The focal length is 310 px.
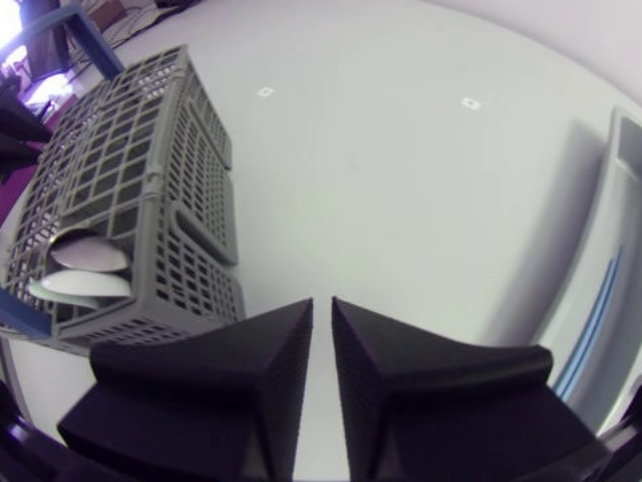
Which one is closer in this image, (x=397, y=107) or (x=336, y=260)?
(x=336, y=260)

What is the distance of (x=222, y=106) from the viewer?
0.330 m

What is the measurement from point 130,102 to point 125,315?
6.13 inches

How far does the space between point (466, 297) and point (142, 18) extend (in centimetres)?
123.2

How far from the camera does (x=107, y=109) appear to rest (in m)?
0.174

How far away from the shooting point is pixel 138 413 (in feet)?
0.114

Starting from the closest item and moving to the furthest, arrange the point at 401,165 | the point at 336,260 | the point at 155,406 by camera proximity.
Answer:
1. the point at 155,406
2. the point at 336,260
3. the point at 401,165

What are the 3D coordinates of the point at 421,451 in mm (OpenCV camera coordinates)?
(13, 28, 31)

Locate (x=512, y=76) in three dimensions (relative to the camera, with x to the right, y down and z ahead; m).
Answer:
(0.240, -0.202, 0.284)

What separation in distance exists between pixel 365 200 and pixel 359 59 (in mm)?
216

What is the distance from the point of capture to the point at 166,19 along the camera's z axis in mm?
617

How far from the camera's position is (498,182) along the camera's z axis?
8.88 inches

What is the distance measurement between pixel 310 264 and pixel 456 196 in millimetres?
128

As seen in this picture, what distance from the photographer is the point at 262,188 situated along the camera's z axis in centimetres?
26.1

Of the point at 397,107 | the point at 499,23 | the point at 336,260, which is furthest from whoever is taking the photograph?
the point at 499,23

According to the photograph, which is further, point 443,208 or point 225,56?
point 225,56

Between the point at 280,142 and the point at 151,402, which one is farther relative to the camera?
the point at 280,142

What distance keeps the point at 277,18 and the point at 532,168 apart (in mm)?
486

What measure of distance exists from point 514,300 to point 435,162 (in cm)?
13.3

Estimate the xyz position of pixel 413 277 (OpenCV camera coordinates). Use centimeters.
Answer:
(6.5, 2.6, 20.5)

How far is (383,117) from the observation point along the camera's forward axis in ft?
0.910

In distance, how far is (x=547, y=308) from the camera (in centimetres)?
17.4

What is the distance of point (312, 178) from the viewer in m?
0.257
